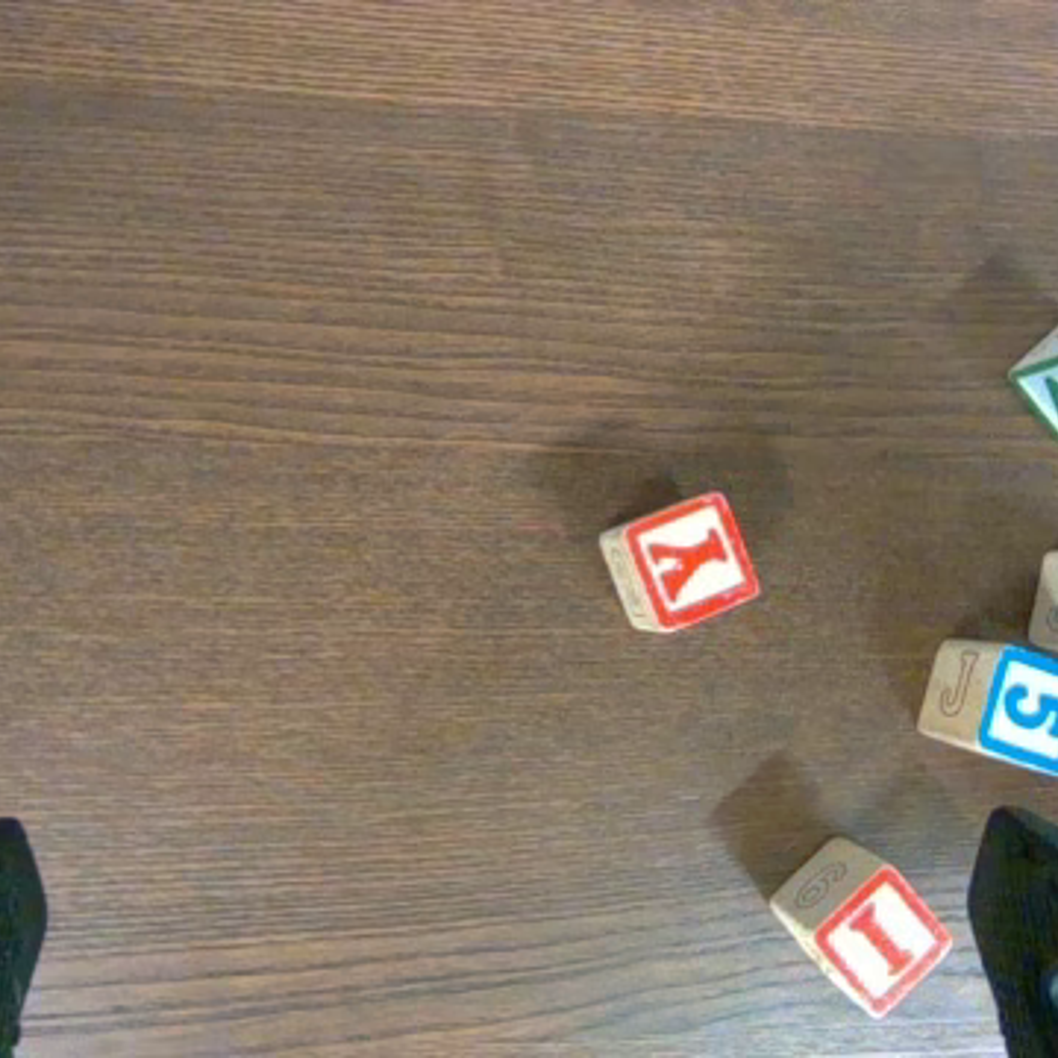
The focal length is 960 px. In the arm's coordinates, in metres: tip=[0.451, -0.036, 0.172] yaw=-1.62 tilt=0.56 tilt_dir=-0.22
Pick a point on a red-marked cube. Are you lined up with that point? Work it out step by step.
Red-marked cube: pixel (677, 559)
Where the gripper would land: (444, 711)
Error right in the picture ≈ 0.060 m
Error up in the picture ≈ 0.042 m
Picture right, in the arm's axes = (cos(yaw), sin(yaw)) = (cos(-1.62), sin(-1.62)) = (-0.049, -0.999)
Picture up, in the arm's axes = (-sin(yaw), cos(yaw)) = (0.999, -0.049)
Move = error right × picture right + error up × picture up = 0.060 × (-0.049, -0.999) + 0.042 × (0.999, -0.049) = (0.039, -0.062) m
New position = tip + move = (0.451, -0.036) + (0.039, -0.062) = (0.490, -0.098) m
Distance to move = √(0.039² + (-0.062)²) = 0.073 m
Lined up (within 0.02 m)? 0.073 ≥ 0.02, so no
